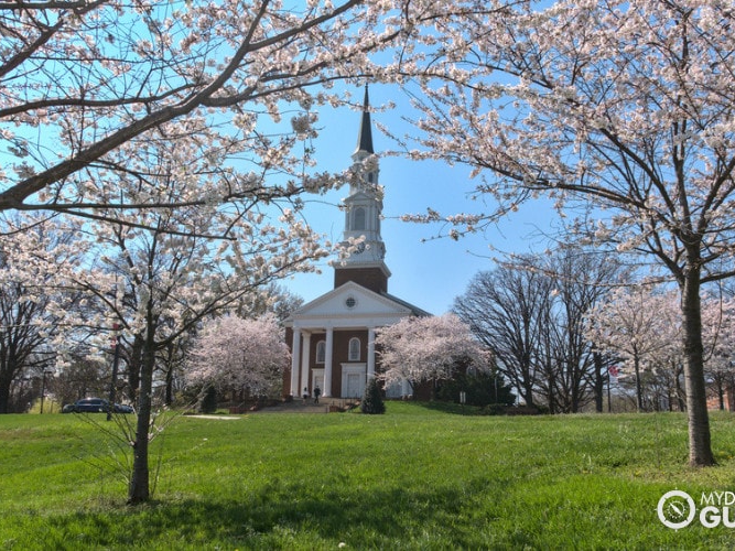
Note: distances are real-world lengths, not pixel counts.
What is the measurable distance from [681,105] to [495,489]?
4.33 metres

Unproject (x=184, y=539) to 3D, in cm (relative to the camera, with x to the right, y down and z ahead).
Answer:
(-154, 223, 469)

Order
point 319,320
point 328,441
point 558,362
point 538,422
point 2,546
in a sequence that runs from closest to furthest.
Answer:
1. point 2,546
2. point 328,441
3. point 538,422
4. point 558,362
5. point 319,320

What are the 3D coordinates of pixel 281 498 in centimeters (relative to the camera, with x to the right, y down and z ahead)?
(-95, 247, 611)

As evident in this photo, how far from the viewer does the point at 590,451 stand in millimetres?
7368

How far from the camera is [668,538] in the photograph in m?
3.83

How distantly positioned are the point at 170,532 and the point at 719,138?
18.6 ft

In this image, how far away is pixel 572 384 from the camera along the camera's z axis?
35034mm

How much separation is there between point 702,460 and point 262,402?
3167cm

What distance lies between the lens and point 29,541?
4885 millimetres

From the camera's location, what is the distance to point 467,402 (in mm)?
34858

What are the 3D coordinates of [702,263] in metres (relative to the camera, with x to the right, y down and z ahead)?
(3.56, -0.12, 5.76)

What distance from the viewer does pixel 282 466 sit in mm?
8157

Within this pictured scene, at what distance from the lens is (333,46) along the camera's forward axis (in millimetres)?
4753

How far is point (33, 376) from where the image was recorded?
3948 cm

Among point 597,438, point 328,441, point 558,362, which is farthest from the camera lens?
point 558,362

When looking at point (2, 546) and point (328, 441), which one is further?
point (328, 441)

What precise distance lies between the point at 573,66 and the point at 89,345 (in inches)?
277

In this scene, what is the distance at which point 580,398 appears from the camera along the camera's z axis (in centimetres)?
3734

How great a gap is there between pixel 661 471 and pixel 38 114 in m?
7.23

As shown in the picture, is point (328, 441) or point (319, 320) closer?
point (328, 441)

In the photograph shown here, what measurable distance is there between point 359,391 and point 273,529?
121ft

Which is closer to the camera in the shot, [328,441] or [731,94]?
[731,94]
